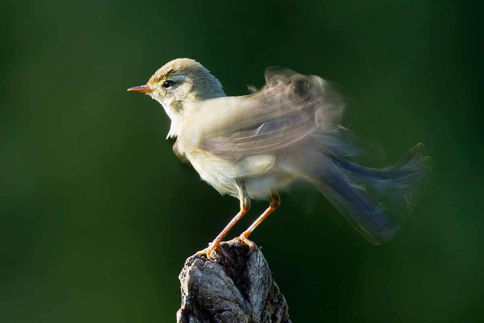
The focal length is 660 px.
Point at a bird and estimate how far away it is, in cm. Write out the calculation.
Pixel: (282, 147)
Endpoints: (132, 87), (416, 201)
Size in pixels = √((416 - 132)² + (201 - 87)²) = 306 px
True size ≈ 11.2 cm
Depth = focal length · true size / size in pixels = 660 · 11.2 / 306 = 24.2 cm
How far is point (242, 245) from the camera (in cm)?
25.0
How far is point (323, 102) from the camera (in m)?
0.229
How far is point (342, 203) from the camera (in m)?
0.231
